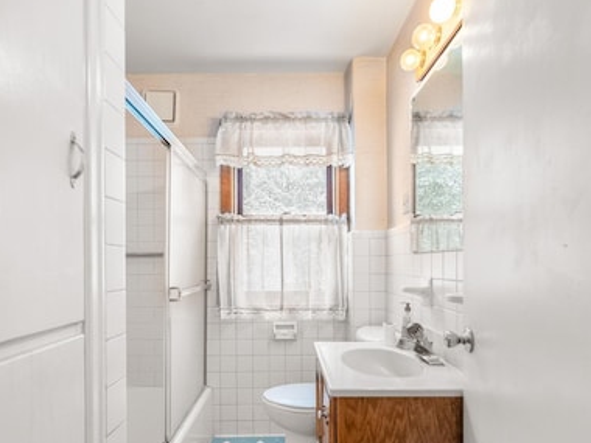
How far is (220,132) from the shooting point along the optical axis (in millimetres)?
2594

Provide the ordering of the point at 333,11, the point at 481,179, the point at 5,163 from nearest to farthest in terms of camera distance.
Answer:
the point at 5,163 → the point at 481,179 → the point at 333,11

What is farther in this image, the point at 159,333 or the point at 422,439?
the point at 159,333

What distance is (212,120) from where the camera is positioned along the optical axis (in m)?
2.69

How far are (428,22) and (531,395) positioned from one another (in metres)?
1.74

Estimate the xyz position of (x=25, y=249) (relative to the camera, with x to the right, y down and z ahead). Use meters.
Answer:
(-0.41, 0.05, 0.57)

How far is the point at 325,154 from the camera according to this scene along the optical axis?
2.61m

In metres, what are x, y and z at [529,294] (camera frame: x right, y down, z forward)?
(0.43, 0.14, 0.71)

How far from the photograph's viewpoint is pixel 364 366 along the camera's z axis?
1635mm

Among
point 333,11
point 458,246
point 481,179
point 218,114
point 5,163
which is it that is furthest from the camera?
point 218,114

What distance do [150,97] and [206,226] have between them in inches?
36.4

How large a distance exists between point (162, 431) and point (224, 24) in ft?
7.12

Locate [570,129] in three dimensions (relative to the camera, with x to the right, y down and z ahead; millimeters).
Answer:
(423, -136, 630)

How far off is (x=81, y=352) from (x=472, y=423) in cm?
97

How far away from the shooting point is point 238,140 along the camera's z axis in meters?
2.61

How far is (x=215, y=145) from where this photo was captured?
2.65 metres

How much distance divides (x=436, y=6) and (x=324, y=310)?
171cm

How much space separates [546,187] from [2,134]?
85 cm

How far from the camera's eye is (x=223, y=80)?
8.86 ft

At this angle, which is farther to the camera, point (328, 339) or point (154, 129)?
point (328, 339)

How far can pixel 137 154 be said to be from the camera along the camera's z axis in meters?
1.93

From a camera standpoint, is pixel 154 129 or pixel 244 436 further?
pixel 244 436

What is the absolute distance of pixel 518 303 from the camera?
75 centimetres
